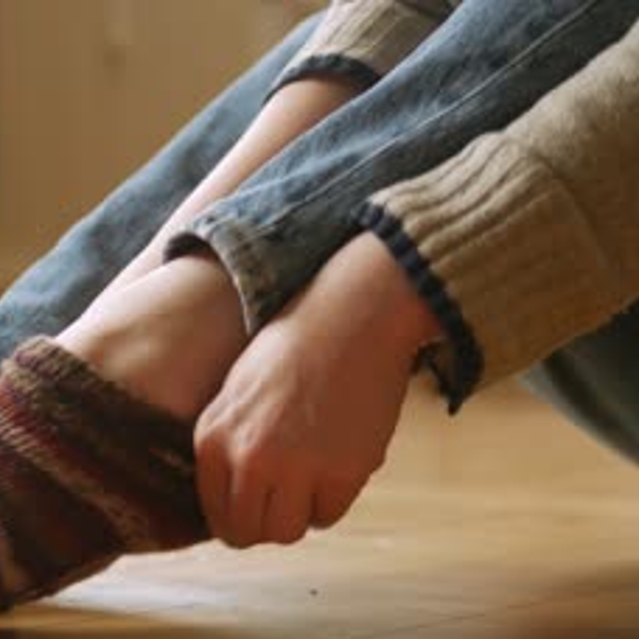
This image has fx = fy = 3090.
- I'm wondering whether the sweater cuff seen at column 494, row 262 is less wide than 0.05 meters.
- no
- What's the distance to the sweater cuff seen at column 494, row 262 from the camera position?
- 1.46 meters
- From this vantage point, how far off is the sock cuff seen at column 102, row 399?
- 1.52 meters
